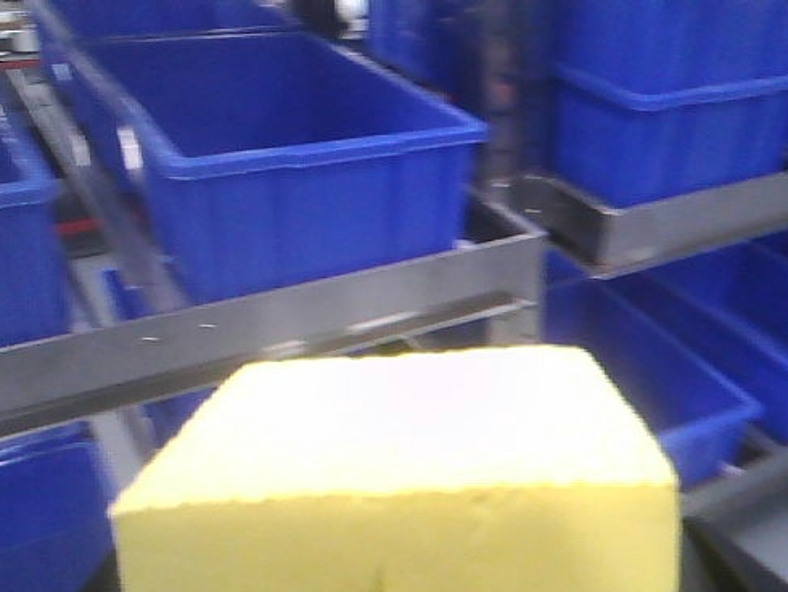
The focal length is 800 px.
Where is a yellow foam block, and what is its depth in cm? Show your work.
Pixel: (399, 565)
Endpoints: (118, 559), (679, 559)
Size in the image = 679 - 118 = 561 px
Physical size ≈ 5.8 cm
Distance = focal length × physical size / size in the image = 800 × 5.8 / 561 = 8.3 cm
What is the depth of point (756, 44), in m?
1.04
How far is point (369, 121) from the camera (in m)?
1.09
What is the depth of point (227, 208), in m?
0.79
